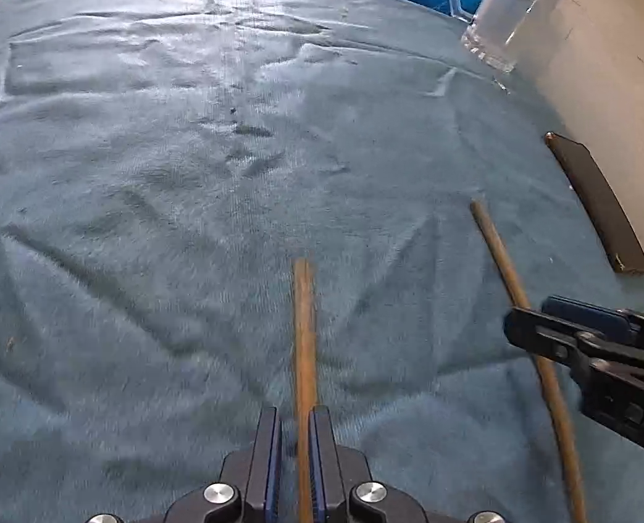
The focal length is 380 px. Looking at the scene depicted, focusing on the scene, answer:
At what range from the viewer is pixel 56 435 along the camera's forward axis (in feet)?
0.319

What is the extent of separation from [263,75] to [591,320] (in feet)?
0.800

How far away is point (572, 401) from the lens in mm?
173

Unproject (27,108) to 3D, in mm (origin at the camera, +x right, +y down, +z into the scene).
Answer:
(-174, -103, 166)

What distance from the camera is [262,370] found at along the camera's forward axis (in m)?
0.134

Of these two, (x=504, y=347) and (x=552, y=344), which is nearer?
(x=552, y=344)

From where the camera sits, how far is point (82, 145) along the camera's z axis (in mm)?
163

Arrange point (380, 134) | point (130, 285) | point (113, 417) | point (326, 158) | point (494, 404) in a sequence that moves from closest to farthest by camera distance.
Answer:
point (113, 417) < point (130, 285) < point (494, 404) < point (326, 158) < point (380, 134)

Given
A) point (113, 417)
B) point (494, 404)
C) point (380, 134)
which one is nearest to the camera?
point (113, 417)

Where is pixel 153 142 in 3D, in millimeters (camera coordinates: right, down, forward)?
(-85, -64, 176)

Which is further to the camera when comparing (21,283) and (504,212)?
(504,212)

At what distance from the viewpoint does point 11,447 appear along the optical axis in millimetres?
88

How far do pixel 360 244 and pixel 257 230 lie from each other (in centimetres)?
4.9

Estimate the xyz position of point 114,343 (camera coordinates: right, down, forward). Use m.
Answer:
(-0.076, 0.028, 0.122)

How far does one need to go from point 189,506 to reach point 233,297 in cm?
9.0

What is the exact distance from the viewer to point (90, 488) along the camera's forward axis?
0.092 m

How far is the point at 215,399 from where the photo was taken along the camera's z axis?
0.405 ft

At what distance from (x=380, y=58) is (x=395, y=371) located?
0.876ft

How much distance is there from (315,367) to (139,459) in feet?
0.244

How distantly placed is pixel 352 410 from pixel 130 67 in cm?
24.4

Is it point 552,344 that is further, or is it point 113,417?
point 552,344

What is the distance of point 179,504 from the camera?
65 mm

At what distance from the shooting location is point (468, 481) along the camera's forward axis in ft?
0.438
